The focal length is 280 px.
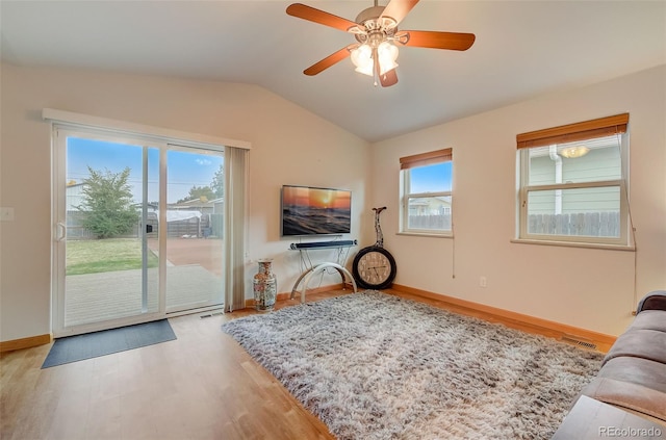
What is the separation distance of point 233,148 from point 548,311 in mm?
3933

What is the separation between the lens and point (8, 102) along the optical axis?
235cm

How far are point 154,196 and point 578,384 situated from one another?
4040 mm

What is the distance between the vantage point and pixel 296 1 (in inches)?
87.5

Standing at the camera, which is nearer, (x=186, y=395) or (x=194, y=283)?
(x=186, y=395)

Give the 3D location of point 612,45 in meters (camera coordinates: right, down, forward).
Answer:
(2.18, -1.37, 2.20)

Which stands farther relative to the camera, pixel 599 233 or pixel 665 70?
pixel 599 233

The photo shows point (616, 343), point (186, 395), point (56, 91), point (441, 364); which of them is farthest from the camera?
point (56, 91)

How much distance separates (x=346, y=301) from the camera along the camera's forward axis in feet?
12.3

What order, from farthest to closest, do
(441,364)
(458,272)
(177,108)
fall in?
1. (458,272)
2. (177,108)
3. (441,364)

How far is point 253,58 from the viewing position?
114 inches

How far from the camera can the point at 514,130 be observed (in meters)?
3.15

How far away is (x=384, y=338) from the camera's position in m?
2.60

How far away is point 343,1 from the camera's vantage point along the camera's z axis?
7.11 feet

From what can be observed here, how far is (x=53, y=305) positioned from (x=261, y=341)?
1.97 meters

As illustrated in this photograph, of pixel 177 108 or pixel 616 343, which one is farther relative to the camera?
pixel 177 108

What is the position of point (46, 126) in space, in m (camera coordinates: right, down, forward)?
(-2.53, -0.83, 2.48)

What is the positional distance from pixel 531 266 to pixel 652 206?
42.2 inches

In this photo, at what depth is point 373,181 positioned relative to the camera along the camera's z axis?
493cm

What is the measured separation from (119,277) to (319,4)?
10.6 feet

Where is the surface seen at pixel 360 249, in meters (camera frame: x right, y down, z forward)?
(0.48, 0.50, 4.86)

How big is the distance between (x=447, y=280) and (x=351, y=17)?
3232mm

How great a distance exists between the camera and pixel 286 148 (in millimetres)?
3959
